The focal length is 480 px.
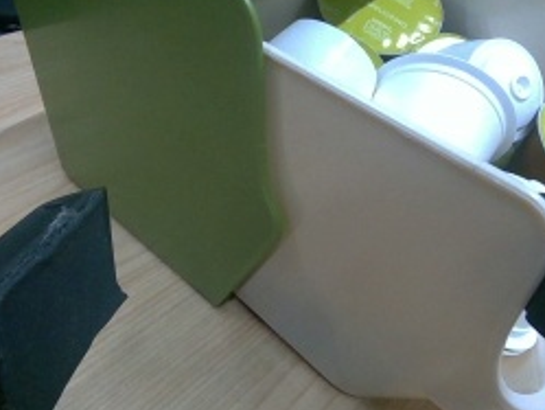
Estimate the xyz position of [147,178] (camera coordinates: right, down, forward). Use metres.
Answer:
(-0.047, -0.010, 0.177)

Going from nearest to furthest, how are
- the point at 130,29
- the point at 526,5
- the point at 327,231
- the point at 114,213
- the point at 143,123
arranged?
the point at 327,231 → the point at 130,29 → the point at 143,123 → the point at 526,5 → the point at 114,213

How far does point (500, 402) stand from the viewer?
0.101 meters

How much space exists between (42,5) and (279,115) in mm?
113

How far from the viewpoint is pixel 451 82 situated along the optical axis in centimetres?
16.0

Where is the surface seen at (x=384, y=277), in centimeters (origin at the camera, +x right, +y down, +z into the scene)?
(2.5, 1.6, 10.8)

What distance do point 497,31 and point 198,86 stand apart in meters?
0.135

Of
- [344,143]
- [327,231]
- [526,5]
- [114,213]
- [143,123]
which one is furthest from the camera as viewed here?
[114,213]

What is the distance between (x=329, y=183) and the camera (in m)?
0.106

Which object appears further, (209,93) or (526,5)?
(526,5)

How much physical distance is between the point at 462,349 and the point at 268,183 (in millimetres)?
63

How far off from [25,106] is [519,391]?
0.299m

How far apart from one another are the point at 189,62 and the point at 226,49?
1.7 cm

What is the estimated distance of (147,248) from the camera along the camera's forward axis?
8.38 inches

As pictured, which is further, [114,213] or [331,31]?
[114,213]

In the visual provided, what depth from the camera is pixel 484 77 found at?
0.160 m

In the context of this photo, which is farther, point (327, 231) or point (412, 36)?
point (412, 36)

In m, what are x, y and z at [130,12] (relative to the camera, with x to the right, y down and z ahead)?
(-0.041, -0.055, 0.134)

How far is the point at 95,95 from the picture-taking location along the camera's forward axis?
17.5cm

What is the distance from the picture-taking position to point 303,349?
17.3 cm

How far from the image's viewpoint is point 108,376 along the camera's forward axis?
16.9cm

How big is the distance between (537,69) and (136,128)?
5.83 inches

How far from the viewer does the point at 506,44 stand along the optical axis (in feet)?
0.560
